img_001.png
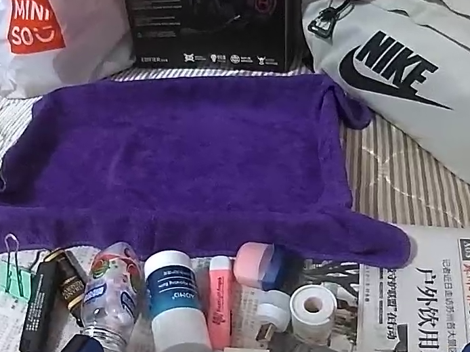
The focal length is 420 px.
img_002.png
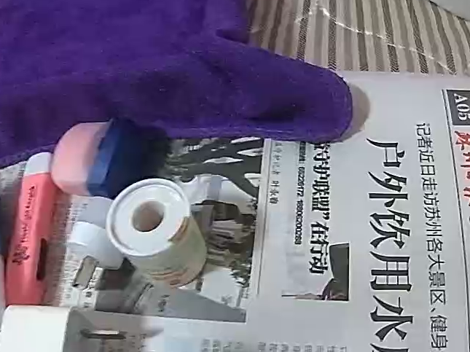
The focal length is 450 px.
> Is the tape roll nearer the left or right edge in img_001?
Right
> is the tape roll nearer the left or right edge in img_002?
Left
